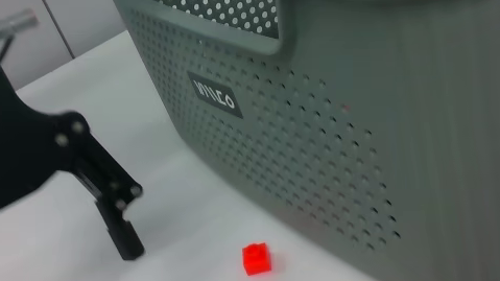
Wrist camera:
how wide would u say the red block is
Give it in cm.
~1.7 cm.
Tell me which of the red block and the bin sits nearer to the lens.
The bin.
